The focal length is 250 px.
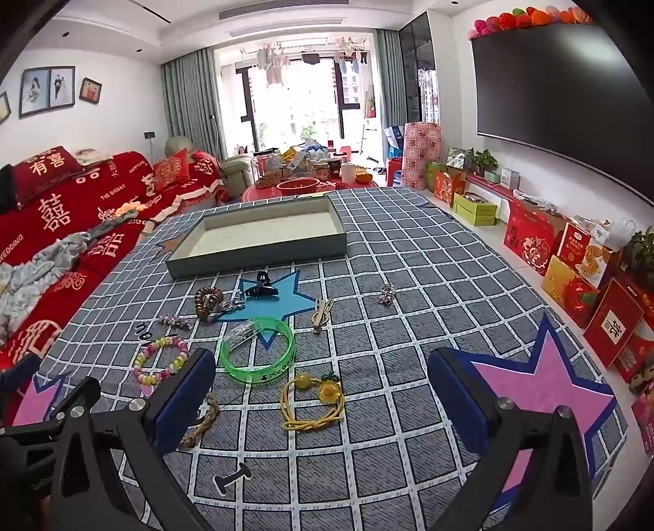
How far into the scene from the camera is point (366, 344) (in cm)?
22.9

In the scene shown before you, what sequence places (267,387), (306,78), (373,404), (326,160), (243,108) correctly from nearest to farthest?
(373,404) < (267,387) < (326,160) < (306,78) < (243,108)

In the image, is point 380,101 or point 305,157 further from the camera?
point 380,101

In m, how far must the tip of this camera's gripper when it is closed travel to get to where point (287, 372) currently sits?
0.099

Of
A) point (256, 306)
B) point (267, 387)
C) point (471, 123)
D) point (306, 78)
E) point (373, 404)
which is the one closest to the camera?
point (373, 404)

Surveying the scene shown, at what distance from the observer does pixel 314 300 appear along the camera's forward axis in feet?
0.961

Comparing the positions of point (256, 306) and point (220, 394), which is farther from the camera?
point (256, 306)

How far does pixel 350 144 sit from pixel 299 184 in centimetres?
401.2

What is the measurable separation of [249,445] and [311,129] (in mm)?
4964

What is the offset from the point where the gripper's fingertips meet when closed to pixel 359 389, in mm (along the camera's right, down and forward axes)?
(31, 54, 61)

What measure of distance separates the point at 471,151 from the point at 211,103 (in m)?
3.283

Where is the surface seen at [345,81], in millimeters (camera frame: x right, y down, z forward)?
(465, -3630, 3551)

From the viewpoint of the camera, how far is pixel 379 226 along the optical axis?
451 mm

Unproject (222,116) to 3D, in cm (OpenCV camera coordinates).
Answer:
(-137.0, -228.1, 279.7)

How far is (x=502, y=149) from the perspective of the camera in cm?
161.2

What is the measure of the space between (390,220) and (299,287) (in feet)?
0.849

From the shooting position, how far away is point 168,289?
0.344 metres

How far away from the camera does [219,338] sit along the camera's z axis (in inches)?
9.93

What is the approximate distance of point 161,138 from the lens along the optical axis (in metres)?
2.483

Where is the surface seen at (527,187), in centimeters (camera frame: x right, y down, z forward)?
(170.3, -75.6, 143.7)

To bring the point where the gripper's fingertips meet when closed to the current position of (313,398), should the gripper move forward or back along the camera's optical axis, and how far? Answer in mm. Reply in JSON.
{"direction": "forward", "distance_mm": 58}

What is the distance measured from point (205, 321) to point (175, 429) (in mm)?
231

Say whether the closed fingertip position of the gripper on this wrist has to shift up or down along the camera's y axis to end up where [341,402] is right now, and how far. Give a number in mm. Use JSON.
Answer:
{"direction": "down", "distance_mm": 60}

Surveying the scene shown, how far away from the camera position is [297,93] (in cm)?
365.6

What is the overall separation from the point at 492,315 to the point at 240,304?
298mm

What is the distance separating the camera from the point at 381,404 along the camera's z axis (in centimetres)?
17.6
